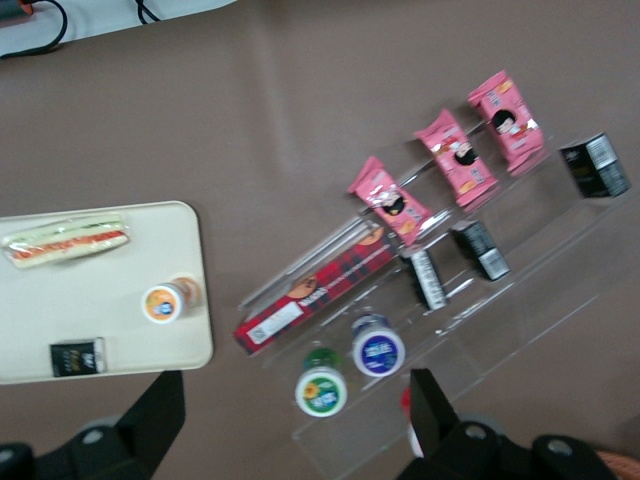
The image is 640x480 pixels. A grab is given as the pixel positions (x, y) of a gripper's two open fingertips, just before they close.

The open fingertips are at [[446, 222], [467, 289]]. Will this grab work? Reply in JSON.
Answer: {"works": false, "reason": "slips"}

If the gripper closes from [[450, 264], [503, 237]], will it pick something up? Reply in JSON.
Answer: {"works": true}

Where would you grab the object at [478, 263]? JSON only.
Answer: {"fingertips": [[457, 259], [493, 238]]}

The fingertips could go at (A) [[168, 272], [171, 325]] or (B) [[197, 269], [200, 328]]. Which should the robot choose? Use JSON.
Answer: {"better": "A", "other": "slips"}

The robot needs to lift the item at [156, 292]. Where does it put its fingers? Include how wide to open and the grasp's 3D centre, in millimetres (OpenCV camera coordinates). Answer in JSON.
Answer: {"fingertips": [[158, 277], [183, 321]], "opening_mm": 74, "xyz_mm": [-220, 85, 553]}

